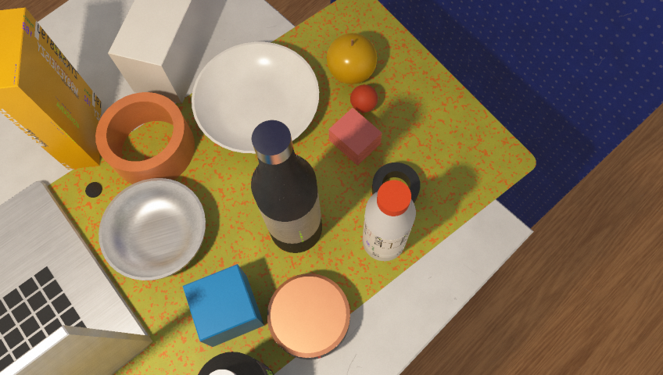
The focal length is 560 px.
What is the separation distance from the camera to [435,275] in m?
0.618

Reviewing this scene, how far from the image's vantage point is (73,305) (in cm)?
60.2

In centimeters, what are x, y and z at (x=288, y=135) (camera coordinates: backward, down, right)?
(-42.6, -3.9, -3.2)

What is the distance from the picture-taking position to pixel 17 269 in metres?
0.618

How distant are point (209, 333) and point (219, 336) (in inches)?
0.64

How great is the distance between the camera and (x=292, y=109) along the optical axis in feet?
2.267

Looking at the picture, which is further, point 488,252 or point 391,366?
point 488,252

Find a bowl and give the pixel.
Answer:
[152, 229]

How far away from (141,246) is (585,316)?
1.249m

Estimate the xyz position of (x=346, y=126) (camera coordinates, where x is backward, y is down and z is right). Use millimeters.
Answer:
(-652, -70, 18)

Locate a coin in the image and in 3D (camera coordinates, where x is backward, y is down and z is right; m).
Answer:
[94,190], at (-0.661, 0.003, -0.279)

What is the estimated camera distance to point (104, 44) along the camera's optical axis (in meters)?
0.738

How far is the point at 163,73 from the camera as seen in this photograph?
25.18 inches

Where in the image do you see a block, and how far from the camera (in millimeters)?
[223,306], 552 millimeters

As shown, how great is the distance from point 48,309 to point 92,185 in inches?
5.85

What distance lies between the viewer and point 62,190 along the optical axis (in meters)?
0.664

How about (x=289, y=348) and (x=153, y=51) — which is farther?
(x=153, y=51)

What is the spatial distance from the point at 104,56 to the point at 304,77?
10.53 inches

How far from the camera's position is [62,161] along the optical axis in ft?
2.136
